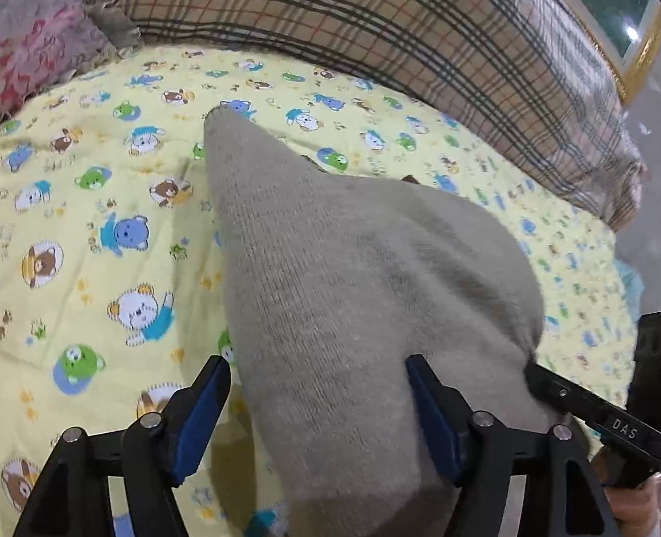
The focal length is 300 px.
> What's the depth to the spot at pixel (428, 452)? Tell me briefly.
That's 78mm.
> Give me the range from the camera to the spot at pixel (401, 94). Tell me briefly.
It's roughly 368mm from the lens.
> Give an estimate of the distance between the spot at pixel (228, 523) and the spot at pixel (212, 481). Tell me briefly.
I get 21mm.
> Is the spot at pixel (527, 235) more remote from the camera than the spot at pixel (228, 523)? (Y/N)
Y
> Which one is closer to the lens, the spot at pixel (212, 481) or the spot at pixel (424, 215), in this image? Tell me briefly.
the spot at pixel (212, 481)
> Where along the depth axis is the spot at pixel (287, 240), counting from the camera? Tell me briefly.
I'd say 107mm.
